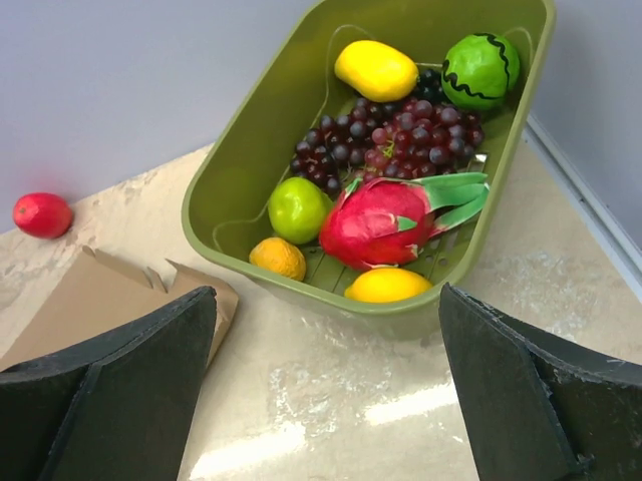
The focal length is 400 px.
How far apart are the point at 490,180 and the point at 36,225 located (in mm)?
675

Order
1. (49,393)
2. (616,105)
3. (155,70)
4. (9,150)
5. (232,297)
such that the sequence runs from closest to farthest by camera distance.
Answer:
1. (49,393)
2. (616,105)
3. (232,297)
4. (155,70)
5. (9,150)

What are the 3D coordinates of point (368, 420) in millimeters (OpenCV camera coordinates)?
(40, 176, 397)

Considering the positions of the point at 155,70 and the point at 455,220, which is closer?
the point at 455,220

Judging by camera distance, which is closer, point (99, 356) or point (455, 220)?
point (99, 356)

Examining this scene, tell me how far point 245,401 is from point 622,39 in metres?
0.516

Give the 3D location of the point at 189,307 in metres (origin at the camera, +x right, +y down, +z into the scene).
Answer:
(-0.043, 0.019, 0.121)

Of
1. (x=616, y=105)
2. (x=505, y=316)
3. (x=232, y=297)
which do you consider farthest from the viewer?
(x=232, y=297)

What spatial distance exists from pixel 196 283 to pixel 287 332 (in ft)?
0.523

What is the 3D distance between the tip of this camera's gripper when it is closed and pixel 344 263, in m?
0.262

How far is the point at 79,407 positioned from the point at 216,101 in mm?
611

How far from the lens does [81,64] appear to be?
518mm

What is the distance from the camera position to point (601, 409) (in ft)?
0.197

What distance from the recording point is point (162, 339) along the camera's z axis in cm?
10.1

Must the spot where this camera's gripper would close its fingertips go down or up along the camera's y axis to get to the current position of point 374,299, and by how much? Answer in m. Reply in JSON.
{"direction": "down", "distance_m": 0.030}

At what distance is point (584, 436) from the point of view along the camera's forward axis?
0.065 meters

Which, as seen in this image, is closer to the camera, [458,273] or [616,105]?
[458,273]

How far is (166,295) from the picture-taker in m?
0.545

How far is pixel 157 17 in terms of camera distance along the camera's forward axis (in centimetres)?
49.2

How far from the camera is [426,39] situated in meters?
0.484

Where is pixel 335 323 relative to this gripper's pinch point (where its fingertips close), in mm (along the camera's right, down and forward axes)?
(9, 70, 305)

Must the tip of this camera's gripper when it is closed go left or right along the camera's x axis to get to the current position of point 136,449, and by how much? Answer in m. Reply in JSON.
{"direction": "left", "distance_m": 0.042}

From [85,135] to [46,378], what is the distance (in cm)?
66.5

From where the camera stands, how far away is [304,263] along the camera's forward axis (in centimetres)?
45.1

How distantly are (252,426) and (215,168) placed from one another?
278 mm

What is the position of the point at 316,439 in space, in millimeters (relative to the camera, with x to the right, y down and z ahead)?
(-13, 198, 402)

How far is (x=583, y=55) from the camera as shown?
40.5 centimetres
